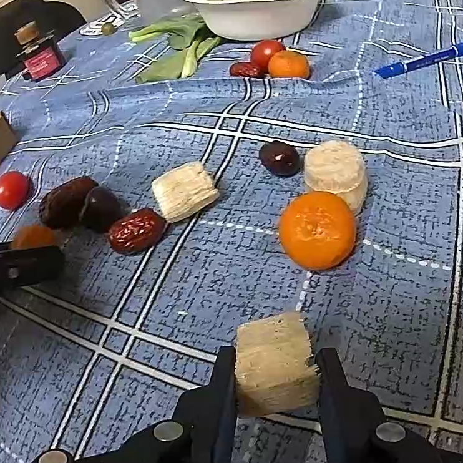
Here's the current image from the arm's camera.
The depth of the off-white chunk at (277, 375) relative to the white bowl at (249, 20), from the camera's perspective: closer.
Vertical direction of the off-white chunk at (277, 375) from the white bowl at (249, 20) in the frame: down
